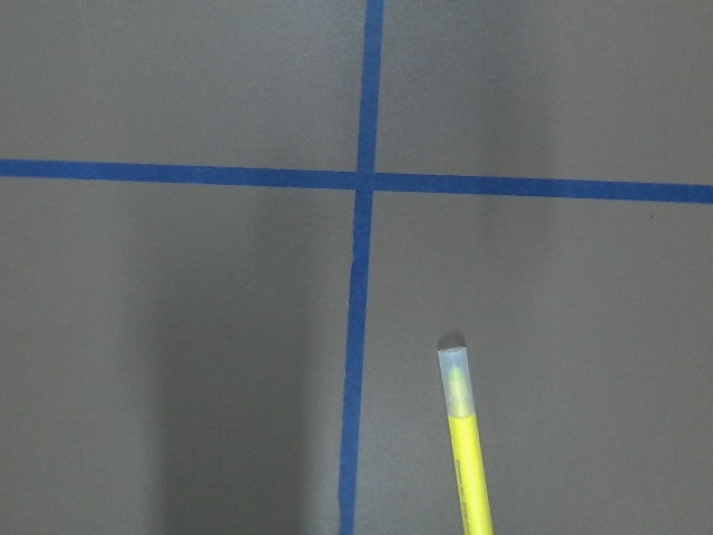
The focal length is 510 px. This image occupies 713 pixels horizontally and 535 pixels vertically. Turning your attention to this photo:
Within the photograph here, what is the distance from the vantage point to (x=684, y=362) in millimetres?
290

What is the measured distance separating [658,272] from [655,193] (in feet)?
0.15

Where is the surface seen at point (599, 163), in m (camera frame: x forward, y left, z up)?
(0.288, -0.136, 0.057)

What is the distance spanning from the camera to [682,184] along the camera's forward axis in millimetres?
286

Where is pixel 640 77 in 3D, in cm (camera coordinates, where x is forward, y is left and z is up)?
(28.5, -15.8, 10.5)

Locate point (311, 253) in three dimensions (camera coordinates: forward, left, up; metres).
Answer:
(0.294, 0.026, 0.007)

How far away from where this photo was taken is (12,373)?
0.992 ft

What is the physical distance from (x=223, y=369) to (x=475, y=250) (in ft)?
0.53

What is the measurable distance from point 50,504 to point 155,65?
0.870ft

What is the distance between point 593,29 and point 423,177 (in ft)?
0.41

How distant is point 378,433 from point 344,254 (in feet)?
0.34

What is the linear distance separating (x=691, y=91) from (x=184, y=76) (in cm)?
28.5

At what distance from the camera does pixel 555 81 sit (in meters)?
0.29

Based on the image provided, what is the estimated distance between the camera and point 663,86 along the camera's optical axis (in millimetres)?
285

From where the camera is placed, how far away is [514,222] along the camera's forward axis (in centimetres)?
29.0

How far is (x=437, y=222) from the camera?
291 mm

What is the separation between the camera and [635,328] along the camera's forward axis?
290mm

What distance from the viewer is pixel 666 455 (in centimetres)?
29.2
